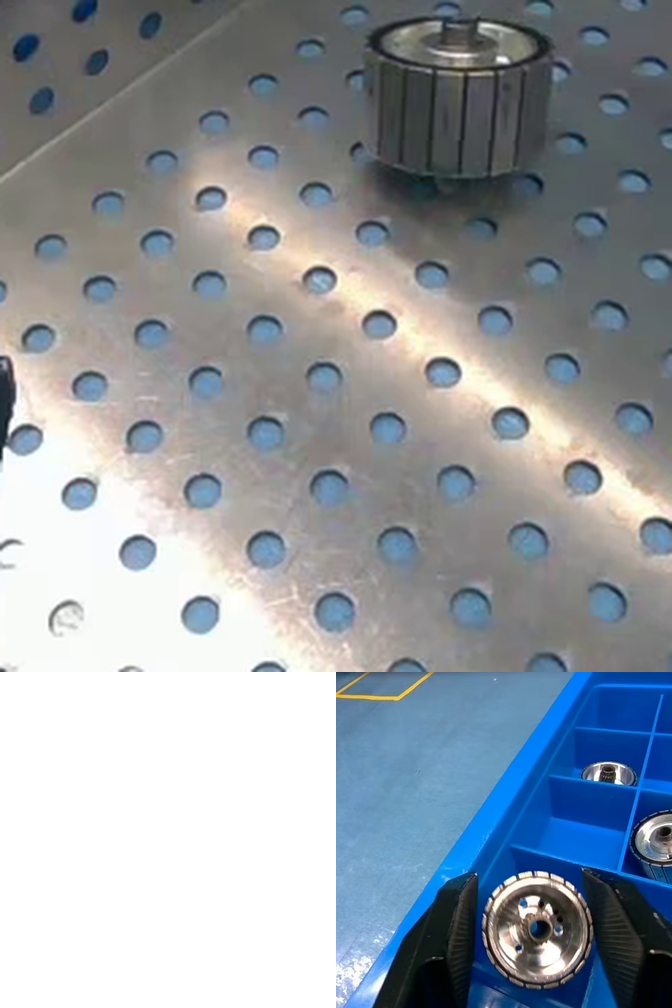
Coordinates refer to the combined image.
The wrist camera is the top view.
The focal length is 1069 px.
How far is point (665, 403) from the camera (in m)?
0.20
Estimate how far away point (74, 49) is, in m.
0.23
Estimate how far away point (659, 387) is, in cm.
20.3
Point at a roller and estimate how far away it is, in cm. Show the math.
Position in the image: (460, 96)
Edge pixels: (368, 100), (549, 100)
Apparent size = 549 − 368 = 181 px
Physical size ≈ 3.6 cm
Depth = focal length × physical size / apparent size = 1069 × 3.6 / 181 = 21.3 cm
